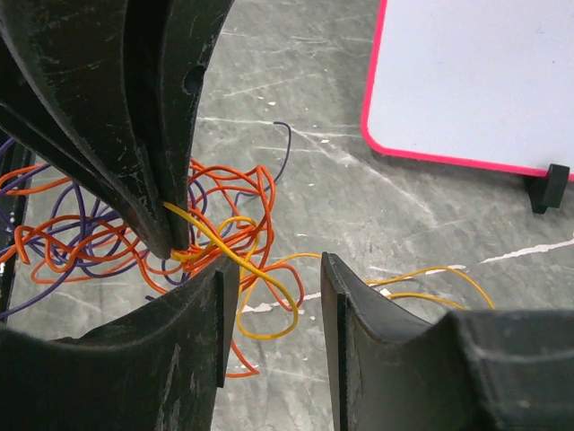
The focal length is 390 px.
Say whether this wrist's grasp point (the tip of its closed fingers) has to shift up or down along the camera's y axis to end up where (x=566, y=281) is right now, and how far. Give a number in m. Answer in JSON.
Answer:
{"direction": "down", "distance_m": 0.029}

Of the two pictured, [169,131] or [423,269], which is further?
[423,269]

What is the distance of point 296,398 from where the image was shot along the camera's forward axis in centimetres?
23.5

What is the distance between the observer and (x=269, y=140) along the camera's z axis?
34.3cm

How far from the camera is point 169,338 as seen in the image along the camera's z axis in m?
0.072

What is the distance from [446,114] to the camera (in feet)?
0.989

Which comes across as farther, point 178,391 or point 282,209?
point 282,209

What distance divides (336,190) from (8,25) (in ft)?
0.873

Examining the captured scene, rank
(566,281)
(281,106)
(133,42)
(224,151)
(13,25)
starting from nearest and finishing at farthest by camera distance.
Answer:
(13,25) → (133,42) → (566,281) → (224,151) → (281,106)

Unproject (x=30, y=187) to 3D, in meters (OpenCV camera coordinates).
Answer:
(-0.209, -0.023, 0.319)

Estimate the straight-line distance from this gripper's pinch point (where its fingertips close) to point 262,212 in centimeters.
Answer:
15.7

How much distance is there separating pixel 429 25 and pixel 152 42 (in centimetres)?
27.1

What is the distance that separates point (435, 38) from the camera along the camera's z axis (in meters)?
0.297

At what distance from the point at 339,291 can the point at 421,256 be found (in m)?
0.202

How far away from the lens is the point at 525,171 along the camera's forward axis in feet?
0.961

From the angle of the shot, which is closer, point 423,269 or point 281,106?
point 423,269

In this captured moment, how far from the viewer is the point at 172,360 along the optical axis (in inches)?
2.82

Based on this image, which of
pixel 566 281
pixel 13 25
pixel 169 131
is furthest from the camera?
pixel 566 281

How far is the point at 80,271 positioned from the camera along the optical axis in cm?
27.9

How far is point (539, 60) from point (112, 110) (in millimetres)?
309

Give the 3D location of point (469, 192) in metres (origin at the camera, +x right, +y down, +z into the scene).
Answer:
(0.149, -0.019, 0.313)

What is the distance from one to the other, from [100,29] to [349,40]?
39.0 cm

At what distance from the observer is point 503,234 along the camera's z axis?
292 millimetres

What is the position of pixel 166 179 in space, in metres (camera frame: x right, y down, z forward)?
(-0.040, -0.012, 0.129)

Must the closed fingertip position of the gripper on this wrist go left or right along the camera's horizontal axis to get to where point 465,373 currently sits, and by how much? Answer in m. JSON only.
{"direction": "right", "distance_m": 0.019}

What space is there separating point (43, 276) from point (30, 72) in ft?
0.817

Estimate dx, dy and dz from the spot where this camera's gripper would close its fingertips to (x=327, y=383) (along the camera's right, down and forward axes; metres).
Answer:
(0.028, 0.085, 0.089)
